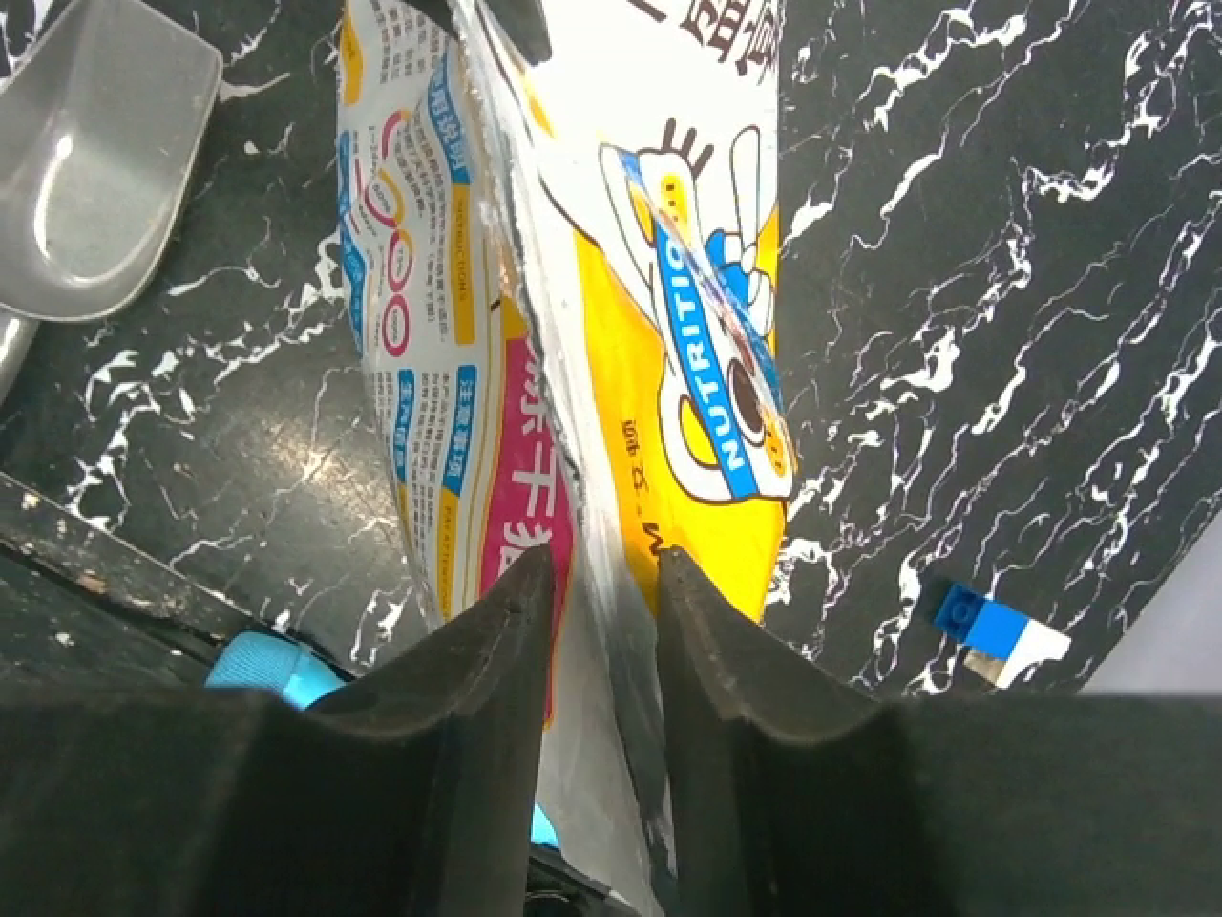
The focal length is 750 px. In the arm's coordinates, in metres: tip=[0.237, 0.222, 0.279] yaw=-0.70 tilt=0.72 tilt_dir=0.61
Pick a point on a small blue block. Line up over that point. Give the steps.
Small blue block: pixel (955, 608)
Where the gripper would land: (604, 565)
Gap right in the picture ≈ 0.288 m
Gap up in the picture ≈ -0.130 m
Picture right, in the arm's axes = (cos(yaw), sin(yaw)) = (cos(-0.70), sin(-0.70)) = (0.765, -0.644)
Picture up, in the arm's axes = (-sin(yaw), cos(yaw)) = (0.644, 0.765)
Move = gap right · picture right + gap up · picture up = 0.288 · (0.765, -0.644) + (-0.130) · (0.644, 0.765) = (0.137, -0.285) m
Target = tip + move = (0.237, 0.222) + (0.137, -0.285) = (0.374, -0.063) m
Length of the move = √(0.137² + (-0.285)²) = 0.316 m
Lined up before the move (within 0.02 m)? 0.316 ≥ 0.02, so no
